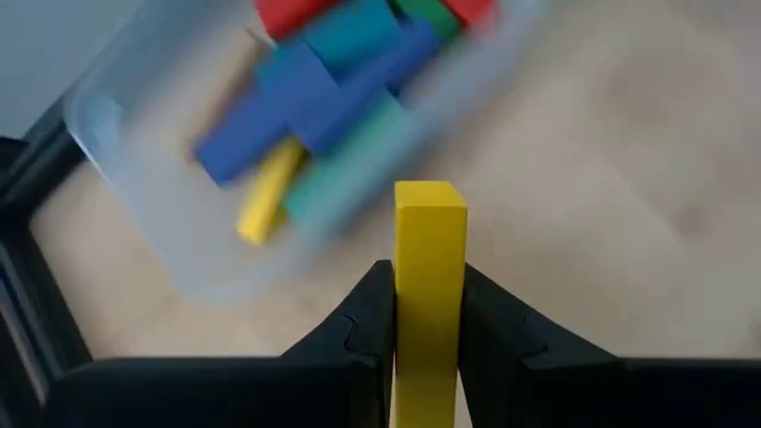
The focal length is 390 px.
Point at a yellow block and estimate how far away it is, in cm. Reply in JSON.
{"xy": [278, 168], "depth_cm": 18.0}
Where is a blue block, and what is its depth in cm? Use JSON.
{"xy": [252, 128], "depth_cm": 17.4}
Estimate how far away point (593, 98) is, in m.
0.17
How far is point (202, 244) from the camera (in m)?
0.23
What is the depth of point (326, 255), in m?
0.20
